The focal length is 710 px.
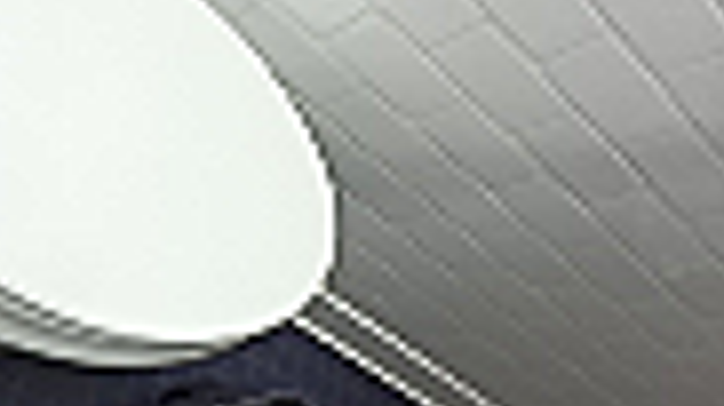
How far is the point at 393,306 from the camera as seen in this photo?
1.283m

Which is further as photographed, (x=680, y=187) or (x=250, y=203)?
(x=680, y=187)

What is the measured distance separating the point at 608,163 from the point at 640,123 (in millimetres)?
75

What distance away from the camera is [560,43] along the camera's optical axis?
739mm

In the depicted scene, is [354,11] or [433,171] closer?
[354,11]

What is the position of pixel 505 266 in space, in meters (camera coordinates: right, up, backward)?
(0.206, -0.094, -1.107)

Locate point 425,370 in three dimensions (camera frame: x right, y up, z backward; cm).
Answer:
(11.9, -32.9, -144.4)

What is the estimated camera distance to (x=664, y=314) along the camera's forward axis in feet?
3.741

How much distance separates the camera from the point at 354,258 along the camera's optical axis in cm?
116.5

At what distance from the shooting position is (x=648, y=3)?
2.254 feet

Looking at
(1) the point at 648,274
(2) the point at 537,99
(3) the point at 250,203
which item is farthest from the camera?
(1) the point at 648,274

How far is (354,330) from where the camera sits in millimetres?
1357

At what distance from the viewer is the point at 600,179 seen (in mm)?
904

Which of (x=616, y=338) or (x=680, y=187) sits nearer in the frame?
(x=680, y=187)

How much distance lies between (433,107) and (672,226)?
347 mm

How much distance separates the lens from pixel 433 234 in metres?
1.068

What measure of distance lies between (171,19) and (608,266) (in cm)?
70.3

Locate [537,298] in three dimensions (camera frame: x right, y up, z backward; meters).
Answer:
(0.264, -0.148, -1.167)

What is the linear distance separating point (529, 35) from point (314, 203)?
0.265 meters

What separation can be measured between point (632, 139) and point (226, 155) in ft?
1.485

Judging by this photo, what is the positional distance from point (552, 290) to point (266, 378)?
0.482 m

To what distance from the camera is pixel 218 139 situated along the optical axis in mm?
659

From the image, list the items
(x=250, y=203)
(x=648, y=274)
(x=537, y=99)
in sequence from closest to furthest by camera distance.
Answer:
(x=250, y=203)
(x=537, y=99)
(x=648, y=274)
